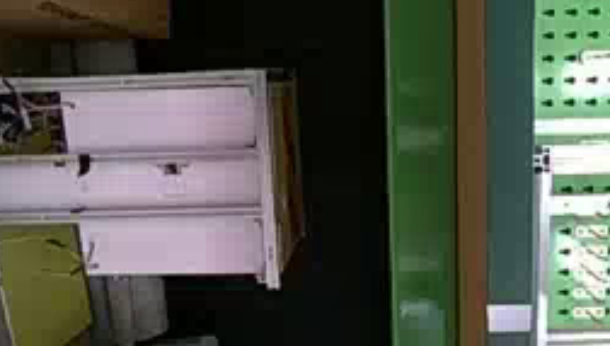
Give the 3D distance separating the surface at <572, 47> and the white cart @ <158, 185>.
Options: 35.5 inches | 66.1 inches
35.5 inches

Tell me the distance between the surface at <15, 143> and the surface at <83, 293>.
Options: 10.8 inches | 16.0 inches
16.0 inches

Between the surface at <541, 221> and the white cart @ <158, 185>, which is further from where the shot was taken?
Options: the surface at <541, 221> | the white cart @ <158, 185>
the white cart @ <158, 185>

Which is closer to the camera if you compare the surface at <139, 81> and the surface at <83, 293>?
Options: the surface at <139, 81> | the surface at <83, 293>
the surface at <139, 81>

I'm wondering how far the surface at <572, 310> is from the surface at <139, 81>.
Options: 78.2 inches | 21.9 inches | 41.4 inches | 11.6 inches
41.4 inches

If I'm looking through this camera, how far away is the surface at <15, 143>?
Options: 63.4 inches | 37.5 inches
37.5 inches

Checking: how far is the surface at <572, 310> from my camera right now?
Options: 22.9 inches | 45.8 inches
45.8 inches

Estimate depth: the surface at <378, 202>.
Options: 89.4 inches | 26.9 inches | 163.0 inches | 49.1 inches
49.1 inches

